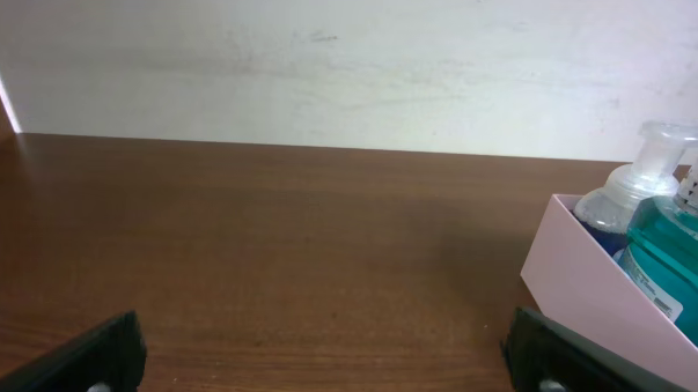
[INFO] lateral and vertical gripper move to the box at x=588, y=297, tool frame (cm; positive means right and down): [19, 11]
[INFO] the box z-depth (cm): 27
